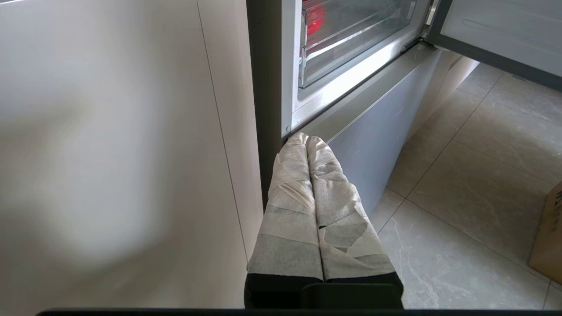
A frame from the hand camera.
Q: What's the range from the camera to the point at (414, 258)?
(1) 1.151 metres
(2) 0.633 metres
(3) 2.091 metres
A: (1) 1.151 metres
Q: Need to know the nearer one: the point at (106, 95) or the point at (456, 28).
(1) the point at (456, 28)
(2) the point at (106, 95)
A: (2) the point at (106, 95)
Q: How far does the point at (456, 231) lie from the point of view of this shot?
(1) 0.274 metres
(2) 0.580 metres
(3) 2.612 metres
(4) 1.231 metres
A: (4) 1.231 metres
